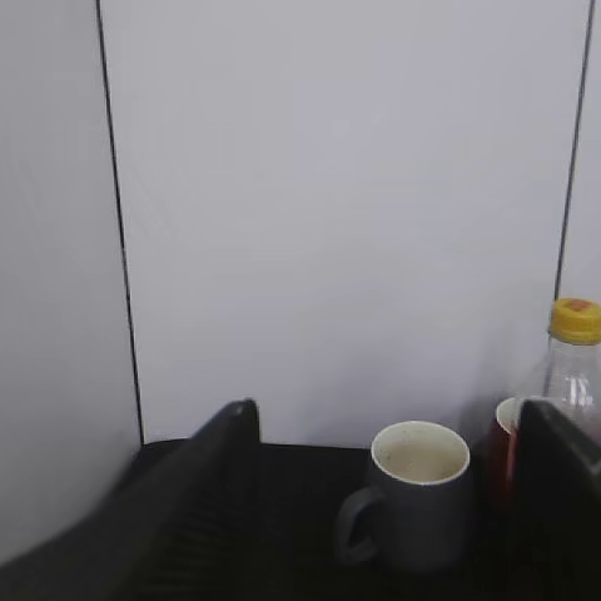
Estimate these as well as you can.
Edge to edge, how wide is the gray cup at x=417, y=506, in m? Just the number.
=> 0.088
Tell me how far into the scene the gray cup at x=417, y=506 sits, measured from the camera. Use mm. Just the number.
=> 433
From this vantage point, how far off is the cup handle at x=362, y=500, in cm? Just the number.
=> 44.6
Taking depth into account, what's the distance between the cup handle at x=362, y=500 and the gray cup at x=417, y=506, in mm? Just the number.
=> 41
